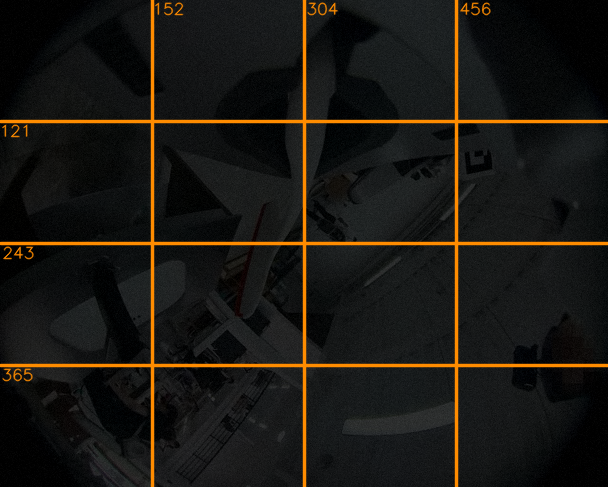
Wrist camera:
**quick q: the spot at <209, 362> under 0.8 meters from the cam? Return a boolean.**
false

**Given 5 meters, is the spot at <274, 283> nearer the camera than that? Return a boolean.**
true

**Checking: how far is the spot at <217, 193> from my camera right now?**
about 1.18 meters

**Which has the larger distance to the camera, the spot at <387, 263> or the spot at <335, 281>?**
the spot at <335, 281>

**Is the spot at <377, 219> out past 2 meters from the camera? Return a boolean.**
true

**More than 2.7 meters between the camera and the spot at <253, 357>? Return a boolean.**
true

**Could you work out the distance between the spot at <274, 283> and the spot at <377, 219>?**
about 3.48 meters

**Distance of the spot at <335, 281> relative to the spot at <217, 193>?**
about 4.73 meters

